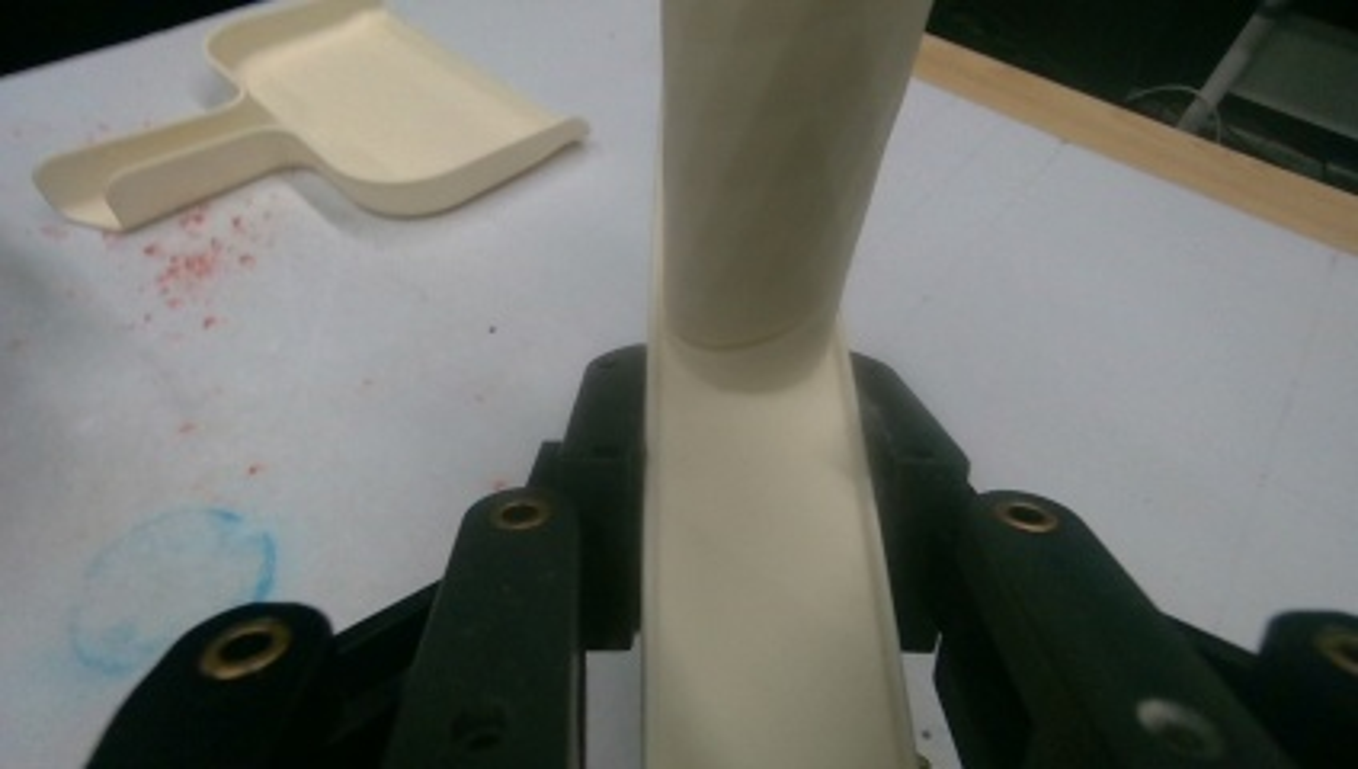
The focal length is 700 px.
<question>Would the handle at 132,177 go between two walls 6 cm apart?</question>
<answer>Yep.</answer>
